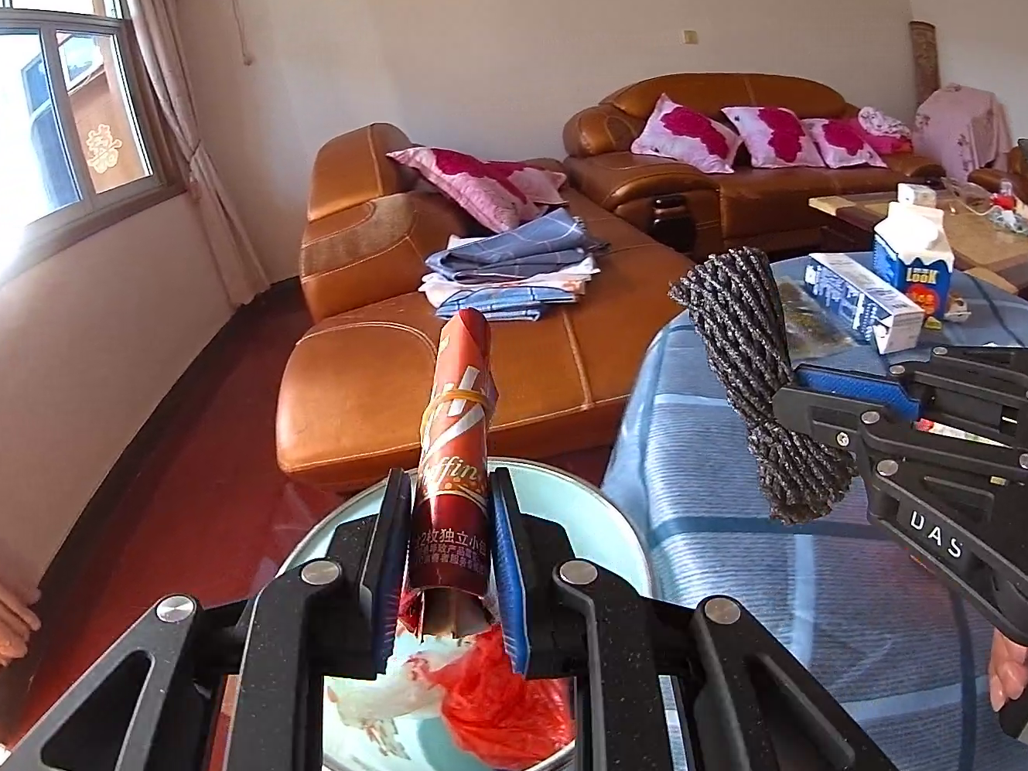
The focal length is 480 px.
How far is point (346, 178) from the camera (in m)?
1.39
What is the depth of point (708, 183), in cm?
161.7
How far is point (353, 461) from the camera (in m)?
0.88
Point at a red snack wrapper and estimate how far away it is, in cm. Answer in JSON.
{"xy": [448, 553], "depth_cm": 9.7}
